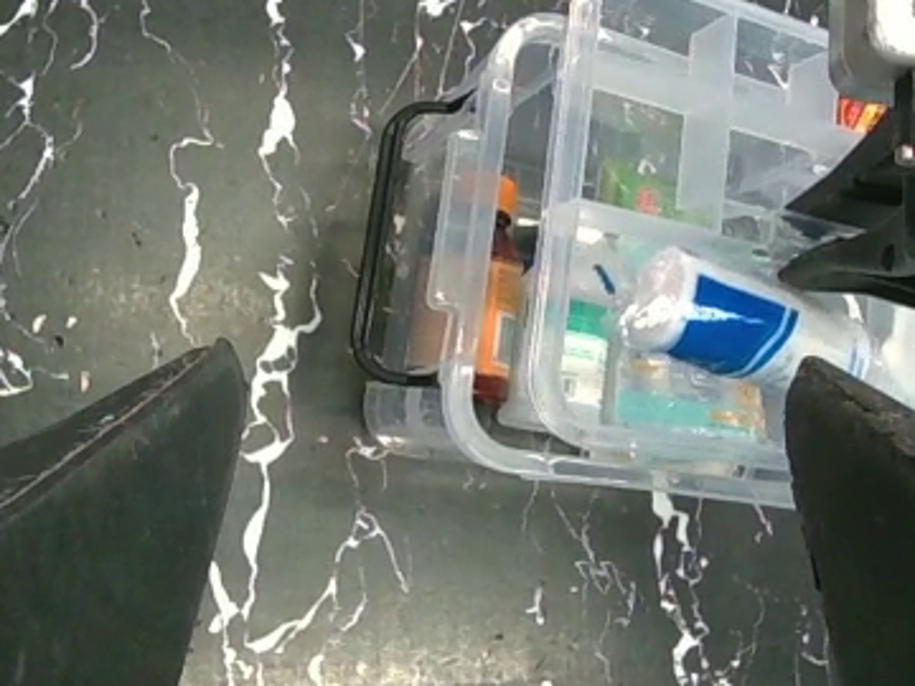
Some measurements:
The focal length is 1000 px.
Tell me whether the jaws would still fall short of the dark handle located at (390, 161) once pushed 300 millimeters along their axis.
no

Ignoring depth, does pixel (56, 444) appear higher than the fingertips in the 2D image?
No.

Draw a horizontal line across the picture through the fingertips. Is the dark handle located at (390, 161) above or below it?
The dark handle located at (390, 161) appears above the fingertips in the picture.

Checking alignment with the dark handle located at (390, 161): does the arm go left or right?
Pretty sure it's left.

